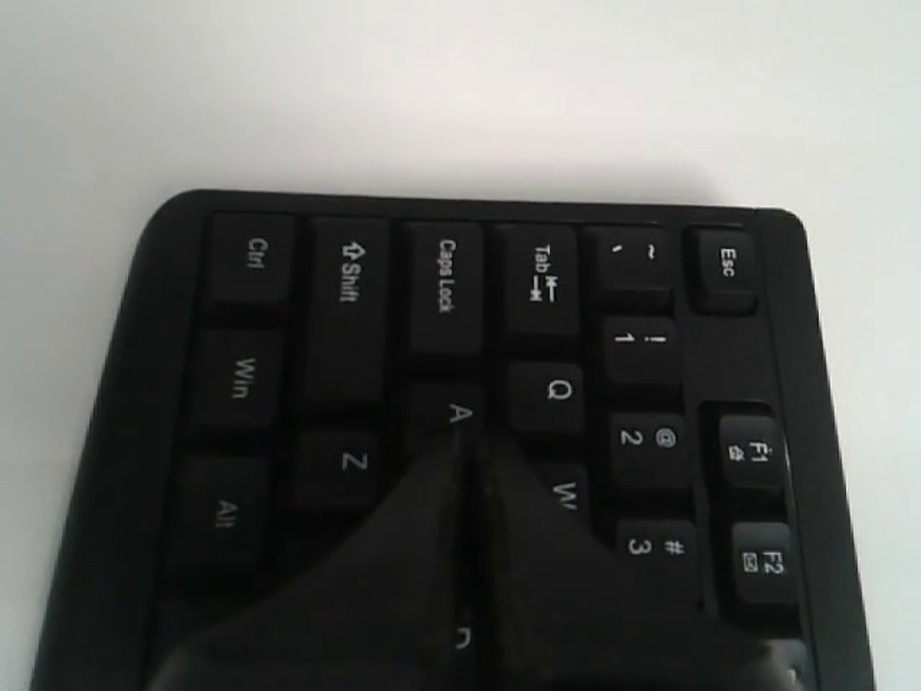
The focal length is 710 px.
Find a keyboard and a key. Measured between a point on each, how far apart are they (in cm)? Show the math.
Keyboard: at (302, 334), depth ≈ 13.5 cm
Key: at (347, 313), depth ≈ 13.5 cm
Difference across the image ≈ 0.9 cm
Depth difference = 13.5 - 13.5 = 0.0 cm
Distance = √(difference across the image² + depth difference²) = √(0.9² + 0.0²) = 0.9 cm
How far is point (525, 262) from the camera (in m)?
0.141
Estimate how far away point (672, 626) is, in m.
0.060
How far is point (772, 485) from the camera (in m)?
0.130
